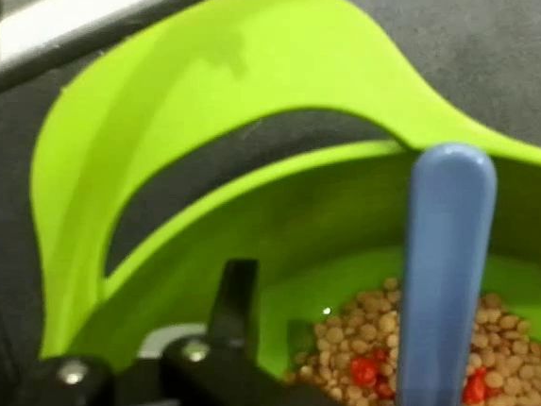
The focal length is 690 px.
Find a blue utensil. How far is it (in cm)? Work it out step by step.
Location: (452, 185)
Edge pixels: (404, 291), (476, 297)
Apparent span = √((476 − 404)² + (297 − 291)²) = 72 px
Physical span ≈ 1.6 cm
Distance = focal length × physical span / apparent span = 690 × 1.6 / 72 = 15.3 cm
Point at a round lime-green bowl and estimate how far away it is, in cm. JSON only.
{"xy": [271, 51], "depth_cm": 14.7}
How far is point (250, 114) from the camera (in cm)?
14.5
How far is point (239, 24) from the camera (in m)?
0.149
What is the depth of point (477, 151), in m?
0.138
